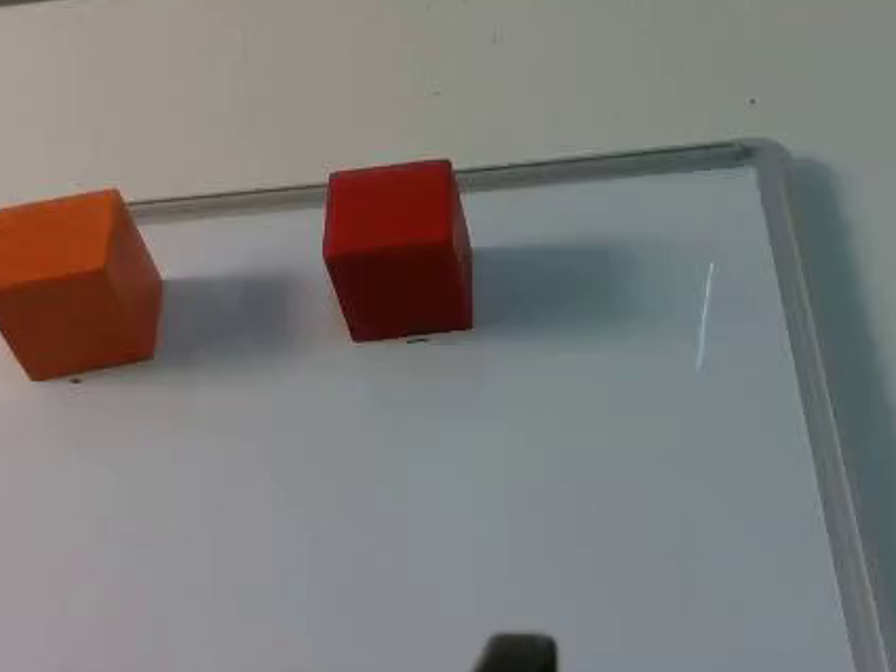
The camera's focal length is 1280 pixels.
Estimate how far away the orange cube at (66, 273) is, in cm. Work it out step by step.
Physical size ≈ 6.7 cm
Opposite edges: (52, 201), (85, 370)
Size in pixels = √((85 − 52)² + (370 − 201)²) = 172 px
Depth = focal length × physical size / size in pixels = 1280 × 6.7 / 172 = 49.9 cm
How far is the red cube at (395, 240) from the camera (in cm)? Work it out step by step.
Physical size ≈ 6.6 cm
Opposite edges: (387, 168), (407, 335)
Size in pixels = √((407 − 387)² + (335 − 168)²) = 168 px
Depth = focal length × physical size / size in pixels = 1280 × 6.6 / 168 = 50.3 cm
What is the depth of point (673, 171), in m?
0.571
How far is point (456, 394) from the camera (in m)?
0.496
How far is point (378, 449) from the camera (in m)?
0.482
